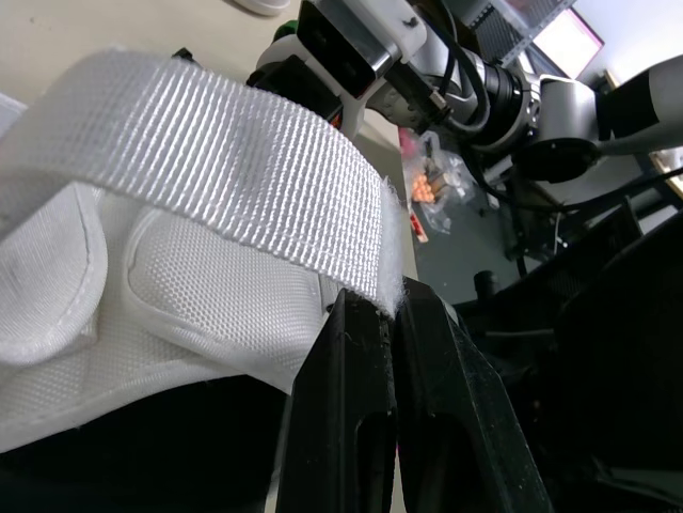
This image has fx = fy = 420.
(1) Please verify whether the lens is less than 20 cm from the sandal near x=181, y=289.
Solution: yes
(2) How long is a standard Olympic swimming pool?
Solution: 50 metres.
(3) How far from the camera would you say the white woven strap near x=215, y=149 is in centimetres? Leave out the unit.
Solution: 6.1
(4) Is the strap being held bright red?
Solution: No, it's white.
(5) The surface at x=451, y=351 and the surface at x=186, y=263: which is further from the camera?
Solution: surface at x=186, y=263
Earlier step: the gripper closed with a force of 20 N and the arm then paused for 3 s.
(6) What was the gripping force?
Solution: The gripping force was 20 N.
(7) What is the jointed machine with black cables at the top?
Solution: It is a robot arm.
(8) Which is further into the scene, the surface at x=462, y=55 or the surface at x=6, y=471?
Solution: surface at x=462, y=55
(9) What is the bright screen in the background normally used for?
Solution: Displaying images or information.
